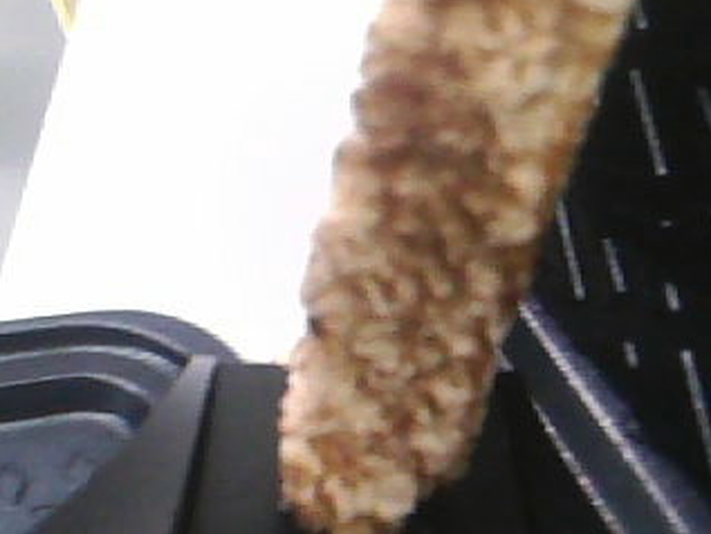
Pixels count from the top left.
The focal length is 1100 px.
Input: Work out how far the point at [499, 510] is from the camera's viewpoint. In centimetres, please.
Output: 9.0 cm
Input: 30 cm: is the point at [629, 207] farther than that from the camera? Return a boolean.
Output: false
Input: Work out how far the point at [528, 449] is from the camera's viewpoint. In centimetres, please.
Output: 9.9 cm
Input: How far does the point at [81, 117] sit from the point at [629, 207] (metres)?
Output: 0.410 m
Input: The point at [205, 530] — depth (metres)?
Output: 0.088 m
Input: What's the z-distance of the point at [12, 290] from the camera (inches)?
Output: 23.8 in
